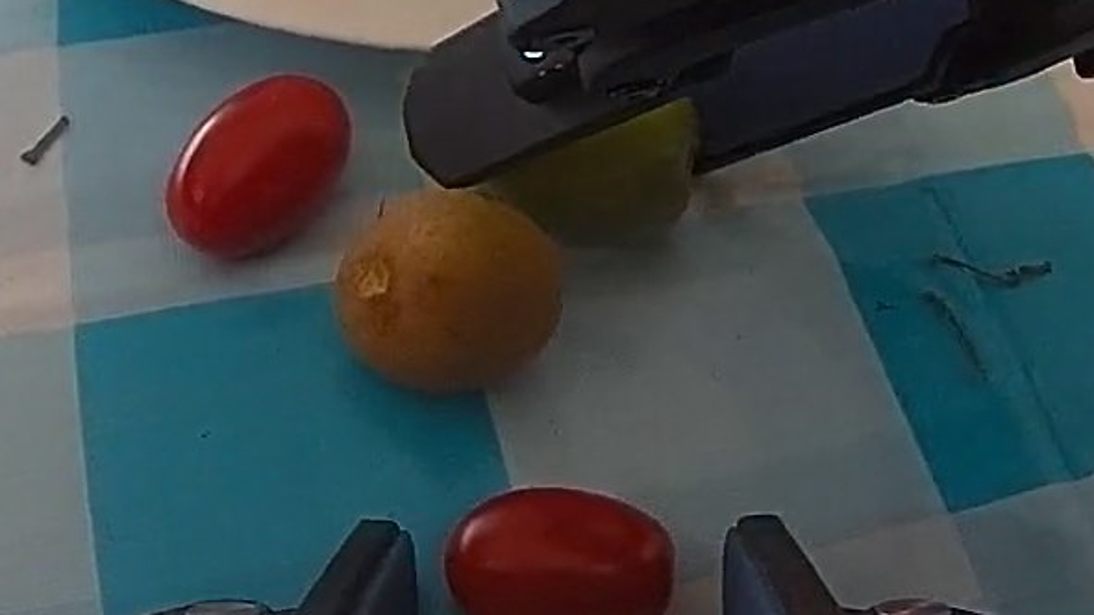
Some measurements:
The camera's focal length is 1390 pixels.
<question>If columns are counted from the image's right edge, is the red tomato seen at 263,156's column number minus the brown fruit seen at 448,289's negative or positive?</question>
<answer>positive</answer>
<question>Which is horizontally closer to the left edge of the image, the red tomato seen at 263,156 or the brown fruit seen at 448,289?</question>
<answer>the red tomato</answer>
